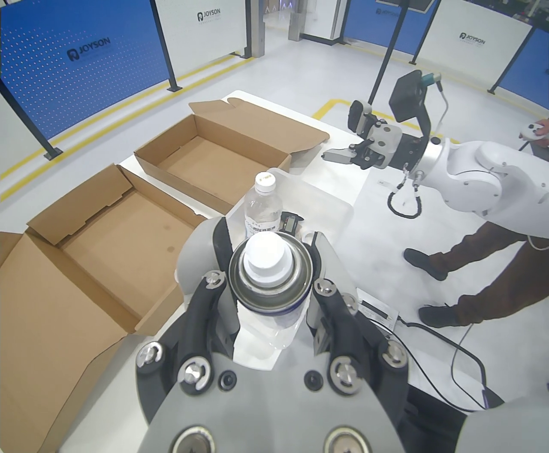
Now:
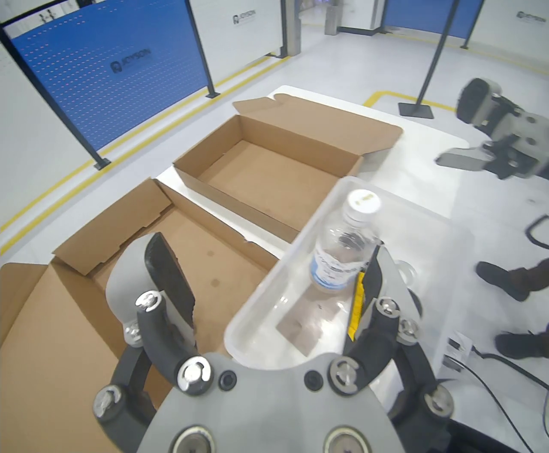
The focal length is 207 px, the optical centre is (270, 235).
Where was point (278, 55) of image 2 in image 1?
[242, 55]
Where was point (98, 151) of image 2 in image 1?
[50, 140]
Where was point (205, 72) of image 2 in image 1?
[167, 66]
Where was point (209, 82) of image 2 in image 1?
[171, 76]
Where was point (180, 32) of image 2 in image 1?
[142, 24]
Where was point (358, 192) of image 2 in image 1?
[263, 174]
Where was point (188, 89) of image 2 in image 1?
[148, 81]
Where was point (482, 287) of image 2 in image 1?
[408, 269]
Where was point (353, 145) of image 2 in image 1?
[285, 145]
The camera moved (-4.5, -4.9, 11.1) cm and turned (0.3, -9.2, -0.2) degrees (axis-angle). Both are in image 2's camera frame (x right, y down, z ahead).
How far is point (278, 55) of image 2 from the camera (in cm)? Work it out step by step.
In image 1: (242, 55)
Lens distortion: too large to triangulate
Estimated depth ≈ 298.4 cm
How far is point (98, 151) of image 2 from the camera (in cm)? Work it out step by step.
In image 1: (50, 140)
Lens distortion: too large to triangulate
Estimated depth ≈ 186.7 cm
